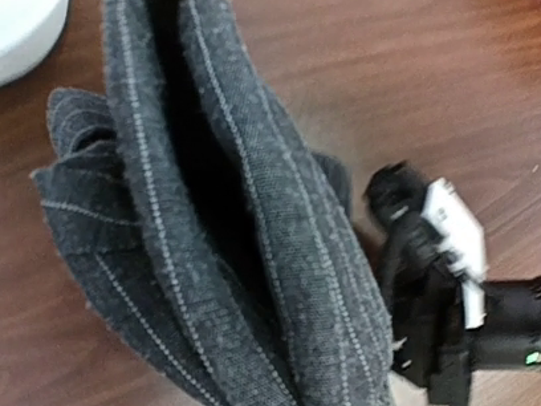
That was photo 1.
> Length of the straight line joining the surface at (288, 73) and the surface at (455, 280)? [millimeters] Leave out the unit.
193
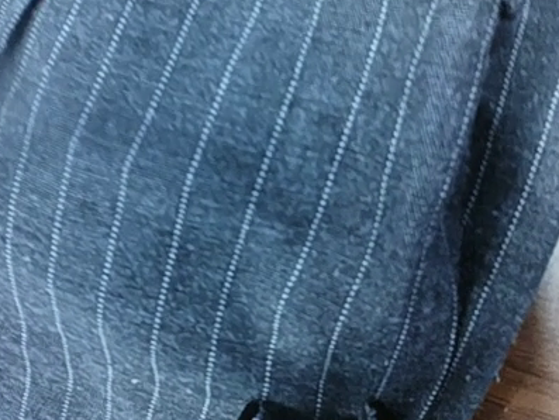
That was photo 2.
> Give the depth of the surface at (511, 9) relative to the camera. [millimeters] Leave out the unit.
85
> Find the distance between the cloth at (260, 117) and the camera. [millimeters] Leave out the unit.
103
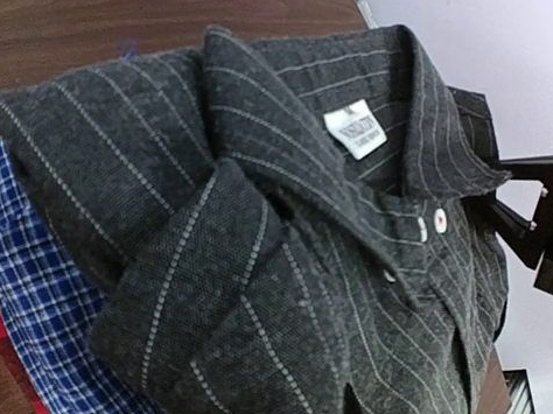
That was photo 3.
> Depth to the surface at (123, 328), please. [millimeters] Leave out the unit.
70
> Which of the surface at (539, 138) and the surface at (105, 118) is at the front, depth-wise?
surface at (105, 118)
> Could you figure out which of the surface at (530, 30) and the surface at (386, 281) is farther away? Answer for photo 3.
surface at (530, 30)
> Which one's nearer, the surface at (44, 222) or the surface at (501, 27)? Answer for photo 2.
surface at (501, 27)
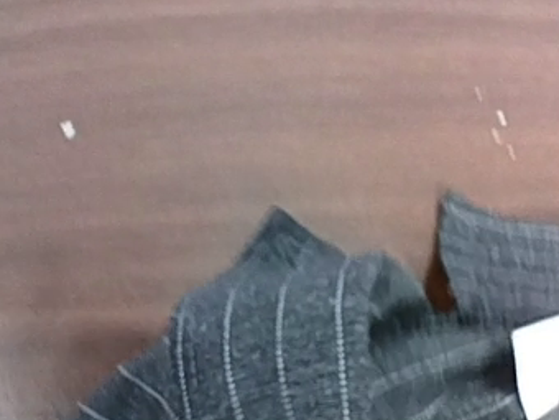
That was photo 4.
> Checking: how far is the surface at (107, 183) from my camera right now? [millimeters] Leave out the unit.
157
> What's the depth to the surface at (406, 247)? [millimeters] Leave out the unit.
159
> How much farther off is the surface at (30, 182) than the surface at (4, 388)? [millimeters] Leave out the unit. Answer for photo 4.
21
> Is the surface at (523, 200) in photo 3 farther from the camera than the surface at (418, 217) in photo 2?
Yep.
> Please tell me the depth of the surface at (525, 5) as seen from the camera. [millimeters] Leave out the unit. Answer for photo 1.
388
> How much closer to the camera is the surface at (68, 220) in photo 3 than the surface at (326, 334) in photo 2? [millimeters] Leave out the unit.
20
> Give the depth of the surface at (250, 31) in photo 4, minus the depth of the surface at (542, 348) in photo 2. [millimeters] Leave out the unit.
95
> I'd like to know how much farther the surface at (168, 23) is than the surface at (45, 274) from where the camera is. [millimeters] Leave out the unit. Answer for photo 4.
33
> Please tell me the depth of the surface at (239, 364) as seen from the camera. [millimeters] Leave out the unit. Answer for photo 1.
73
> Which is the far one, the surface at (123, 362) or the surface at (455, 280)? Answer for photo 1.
surface at (123, 362)
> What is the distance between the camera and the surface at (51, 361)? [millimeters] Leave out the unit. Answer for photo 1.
272
